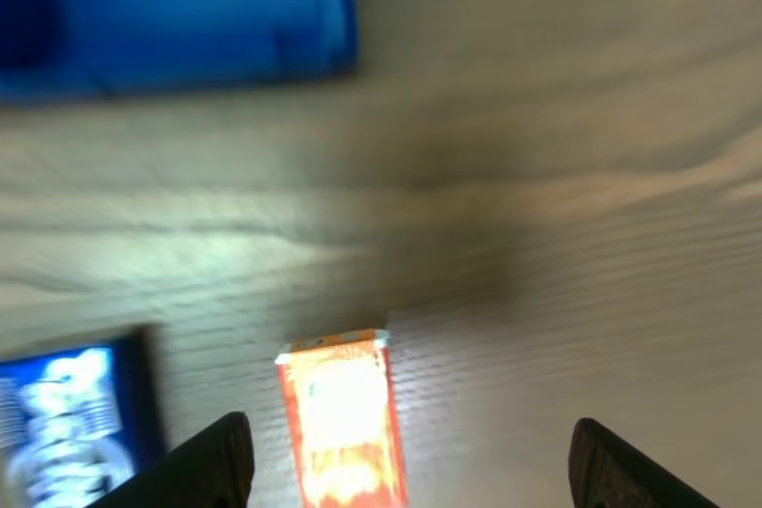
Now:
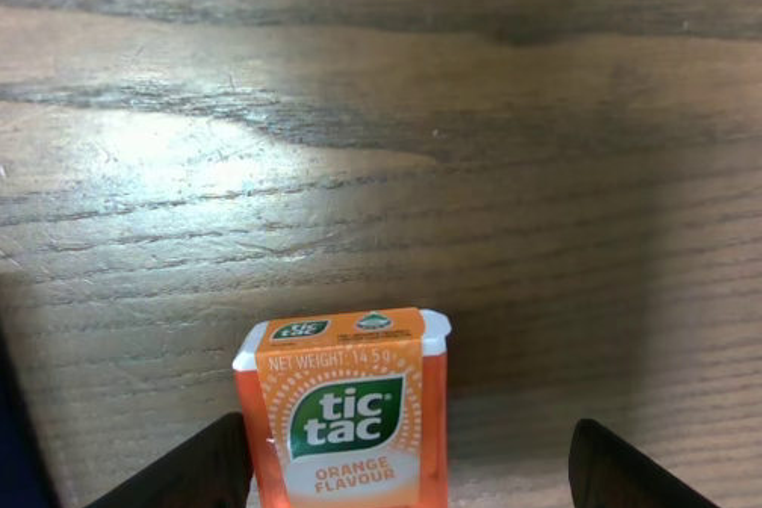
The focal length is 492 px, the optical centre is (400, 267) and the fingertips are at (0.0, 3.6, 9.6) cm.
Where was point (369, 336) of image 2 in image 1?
[346, 342]
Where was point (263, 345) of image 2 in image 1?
[292, 351]
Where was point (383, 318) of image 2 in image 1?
[353, 334]
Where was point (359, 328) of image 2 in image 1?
[341, 339]
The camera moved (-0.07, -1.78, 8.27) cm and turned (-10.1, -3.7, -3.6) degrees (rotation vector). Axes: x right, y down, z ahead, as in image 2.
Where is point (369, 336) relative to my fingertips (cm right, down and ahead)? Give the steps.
Same point in image 1: (346, 342)
Lens distortion: small
Corrected for the turn = (346, 342) rotated by (10.1, 3.7, 3.6) degrees = (377, 252)
Disparity in y = 252 - 336 = -84 px
Pixels from centre = 252 - 267 = -15 px
Depth = (focal length · move down - pixels from centre · move ahead) / disparity = (492 · (-1.78) - (-15) · 8.27) / (-84) = (-875.76 - (-124.05)) / (-84) = -751.71 / (-84) = 8.9 cm
Right of the camera = (x - centre x) · depth / focal length = (369 - 400) · 8.9 / 492 = -0.6 cm
Down from the camera = (y - centre y) · depth / focal length = (336 - 267) · 8.9 / 492 = 1.2 cm
Offset = (right, down, depth) - fingertips = (-0.6, 1.2, 8.9) - (0.0, 3.6, 9.6) = (-0.6, -2.4, -0.7) cm
If I closed now, would that point be between the fingertips? no
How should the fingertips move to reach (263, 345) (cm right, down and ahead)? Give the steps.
Same point in image 1: (292, 351)
Lens distortion: small
Corrected for the turn = (292, 351) rotated by (10.1, 3.7, 3.6) degrees = (324, 257)
Disparity in y = 257 - 345 = -88 px
Pixels from centre = 257 - 267 = -10 px
Depth = (focal length · move down - pixels from centre · move ahead) / disparity = (492 · (-1.78) - (-10) · 8.27) / (-88) = (-875.76 - (-82.7)) / (-88) = -793.06 / (-88) = 9.0 cm
Right of the camera = (x - centre x) · depth / focal length = (263 - 400) · 9.0 / 492 = -2.5 cm
Down from the camera = (y - centre y) · depth / focal length = (345 - 267) · 9.0 / 492 = 1.4 cm
Offset = (right, down, depth) - fingertips = (-2.5, 1.4, 9.0) - (0.0, 3.6, 9.6) = (-2.5, -2.2, -0.6) cm
If I closed now, would that point be between the fingertips? no
